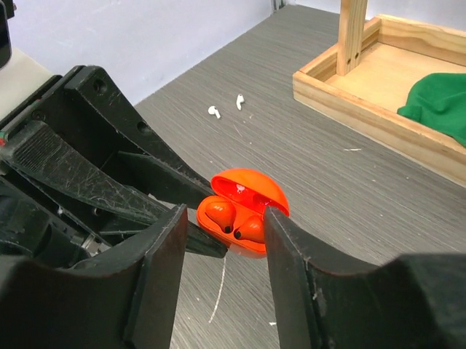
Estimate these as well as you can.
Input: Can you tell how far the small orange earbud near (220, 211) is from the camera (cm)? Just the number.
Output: 15.6
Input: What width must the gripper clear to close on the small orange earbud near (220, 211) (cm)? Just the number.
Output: 1.6
